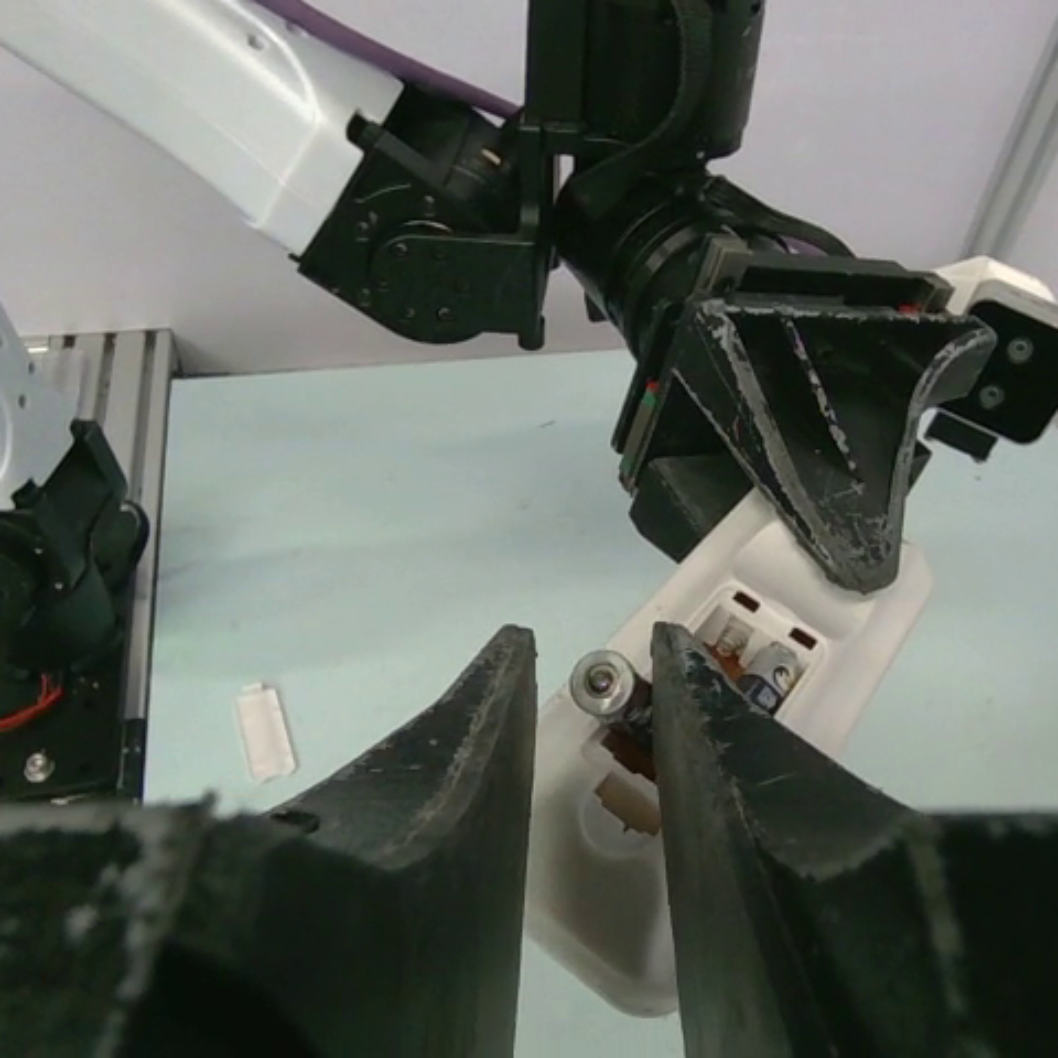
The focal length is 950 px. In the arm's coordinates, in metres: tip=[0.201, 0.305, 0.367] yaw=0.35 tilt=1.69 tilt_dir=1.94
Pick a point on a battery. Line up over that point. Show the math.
Battery: pixel (607, 686)
Where the gripper would land: (582, 697)
Error right in the image ≈ 0.004 m
Error up in the image ≈ 0.002 m
Image right, in the arm's axes = (cos(yaw), sin(yaw)) = (cos(0.35), sin(0.35)) = (0.939, 0.343)
Image up, in the arm's axes = (-sin(yaw), cos(yaw)) = (-0.343, 0.939)
Move = error right * image right + error up * image up = 0.004 * (0.939, 0.343) + 0.002 * (-0.343, 0.939) = (0.003, 0.003) m
Target = tip + move = (0.201, 0.305) + (0.003, 0.003) = (0.204, 0.308) m
Length of the move = sqrt(0.003^2 + 0.003^2) = 0.004 m
Already lined up (within 0.02 m)? 0.004 < 0.02, so yes
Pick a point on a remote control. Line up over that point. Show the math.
Remote control: pixel (845, 644)
Where the gripper would land: (582, 697)
Error right in the image ≈ 0.055 m
Error up in the image ≈ 0.027 m
Image right, in the arm's axes = (cos(yaw), sin(yaw)) = (cos(0.35), sin(0.35)) = (0.939, 0.343)
Image up, in the arm's axes = (-sin(yaw), cos(yaw)) = (-0.343, 0.939)
Move = error right * image right + error up * image up = 0.055 * (0.939, 0.343) + 0.027 * (-0.343, 0.939) = (0.042, 0.044) m
Target = tip + move = (0.201, 0.305) + (0.042, 0.044) = (0.243, 0.349) m
Length of the move = sqrt(0.042^2 + 0.044^2) = 0.061 m
Already lined up (within 0.02 m)? 0.061 >= 0.02, so no
